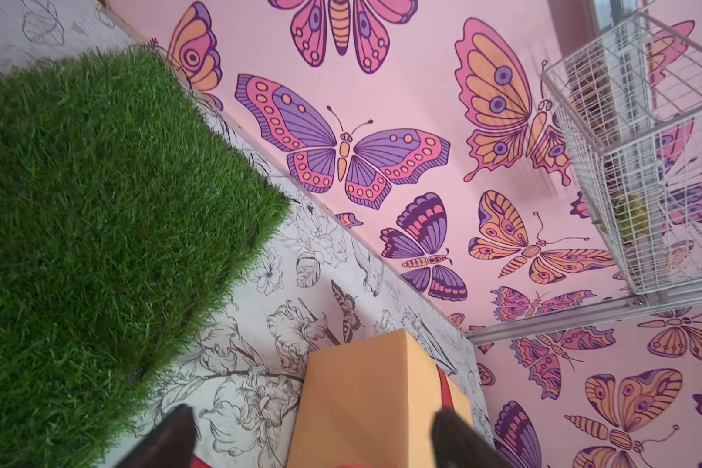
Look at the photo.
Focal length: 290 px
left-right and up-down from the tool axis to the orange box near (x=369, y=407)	Right: 4.9cm, then down: 15.1cm
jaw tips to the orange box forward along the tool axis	12.1cm
